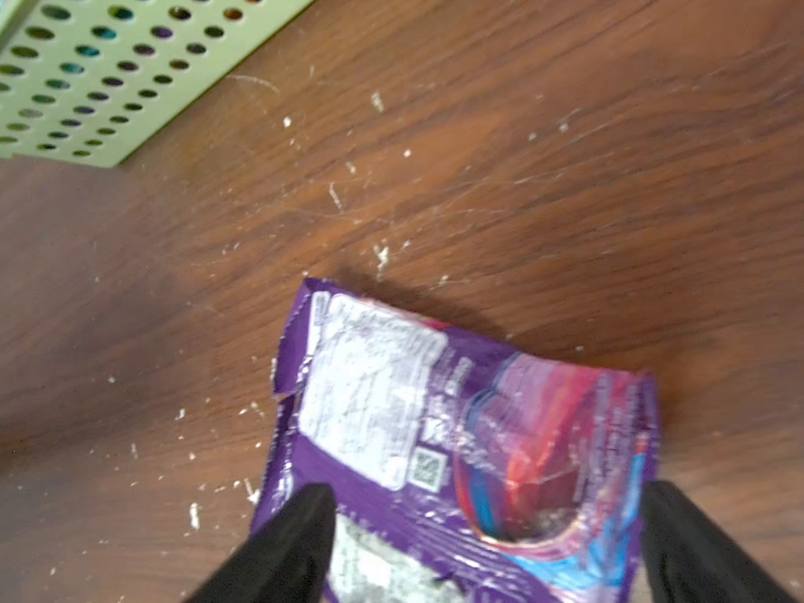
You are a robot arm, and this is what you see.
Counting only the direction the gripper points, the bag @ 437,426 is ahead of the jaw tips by 46mm.
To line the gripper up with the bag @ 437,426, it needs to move 10mm to the left.
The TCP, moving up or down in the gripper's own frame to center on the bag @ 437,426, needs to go 23mm down.
